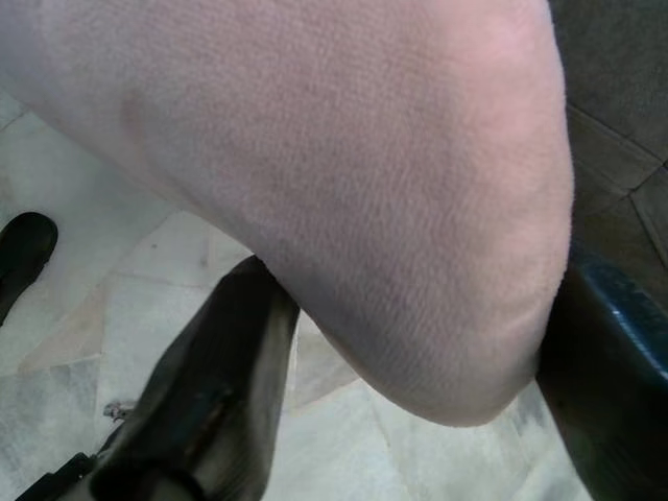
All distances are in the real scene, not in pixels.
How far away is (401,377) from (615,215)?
1.652ft

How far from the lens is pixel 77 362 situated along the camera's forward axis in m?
0.585

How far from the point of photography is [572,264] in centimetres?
7.0

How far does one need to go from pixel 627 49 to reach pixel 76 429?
2.601ft

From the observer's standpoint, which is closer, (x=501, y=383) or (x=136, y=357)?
(x=501, y=383)

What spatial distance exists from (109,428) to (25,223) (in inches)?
12.28

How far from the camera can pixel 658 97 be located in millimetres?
397

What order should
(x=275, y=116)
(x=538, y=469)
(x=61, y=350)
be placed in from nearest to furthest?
(x=275, y=116) < (x=61, y=350) < (x=538, y=469)

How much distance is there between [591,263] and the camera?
0.227ft

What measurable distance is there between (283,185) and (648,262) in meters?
0.567

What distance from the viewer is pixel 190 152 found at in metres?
0.063

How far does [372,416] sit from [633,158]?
53.5cm

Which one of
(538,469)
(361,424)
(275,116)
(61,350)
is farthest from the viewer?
(538,469)

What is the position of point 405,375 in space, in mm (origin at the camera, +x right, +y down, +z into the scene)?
(11, 21, 65)

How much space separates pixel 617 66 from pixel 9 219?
768mm

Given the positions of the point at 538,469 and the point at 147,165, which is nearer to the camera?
the point at 147,165

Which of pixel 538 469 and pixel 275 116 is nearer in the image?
pixel 275 116

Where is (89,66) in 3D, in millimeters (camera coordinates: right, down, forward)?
(-38, -27, 64)

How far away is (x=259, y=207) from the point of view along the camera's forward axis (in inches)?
2.45

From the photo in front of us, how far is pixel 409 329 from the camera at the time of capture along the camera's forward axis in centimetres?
6.1

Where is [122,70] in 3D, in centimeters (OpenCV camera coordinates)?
(-3.1, -2.5, 6.1)

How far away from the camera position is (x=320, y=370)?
27.09 inches

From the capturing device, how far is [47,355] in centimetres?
57.7
